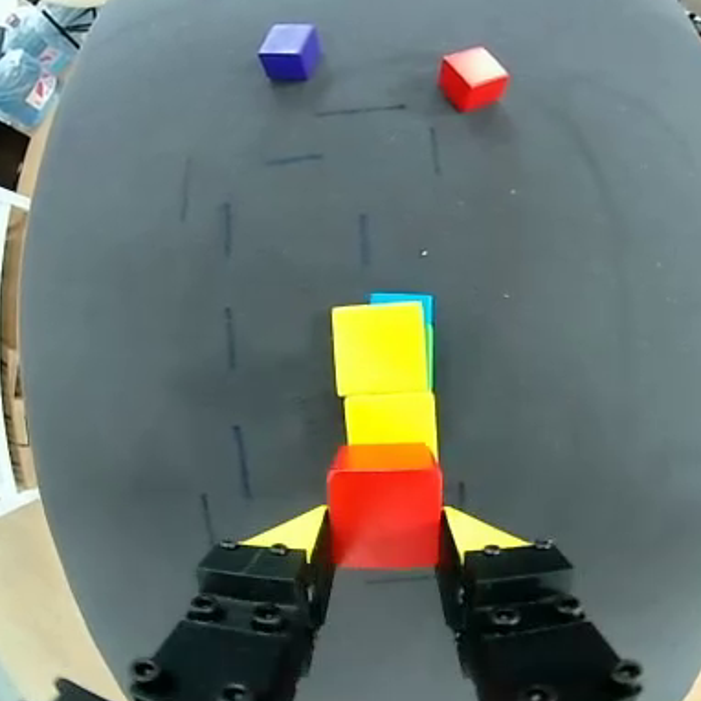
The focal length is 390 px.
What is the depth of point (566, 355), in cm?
21.5
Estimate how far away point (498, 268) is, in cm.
21.3
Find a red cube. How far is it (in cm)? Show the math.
Position in the image: (384, 501)
Endpoints: (327, 507), (443, 507)
Apparent size = 443 - 327 = 116 px
True size ≈ 3.1 cm
Distance from the camera = focal length × true size / apparent size = 390 × 3.1 / 116 = 10.4 cm
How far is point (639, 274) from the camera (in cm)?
21.2
